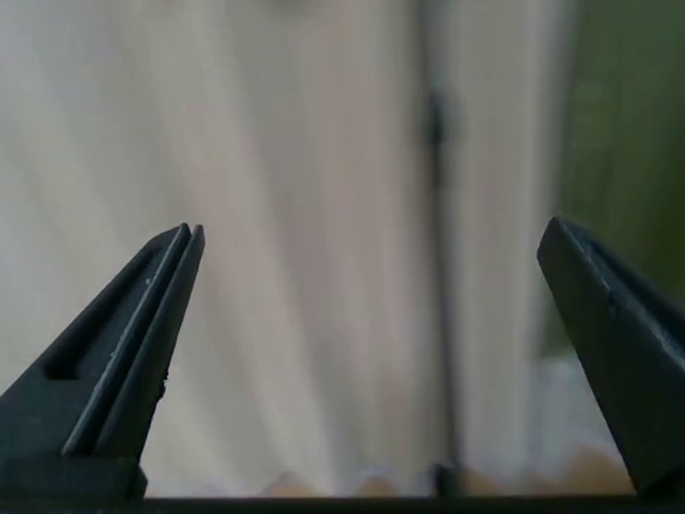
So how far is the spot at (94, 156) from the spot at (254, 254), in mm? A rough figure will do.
250 millimeters

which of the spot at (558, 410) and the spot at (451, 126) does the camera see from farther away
the spot at (558, 410)

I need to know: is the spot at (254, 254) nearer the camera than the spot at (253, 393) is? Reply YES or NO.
YES

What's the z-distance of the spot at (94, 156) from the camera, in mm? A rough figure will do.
609 millimeters

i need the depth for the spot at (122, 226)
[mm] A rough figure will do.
661 millimeters

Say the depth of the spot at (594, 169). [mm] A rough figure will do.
590 millimeters

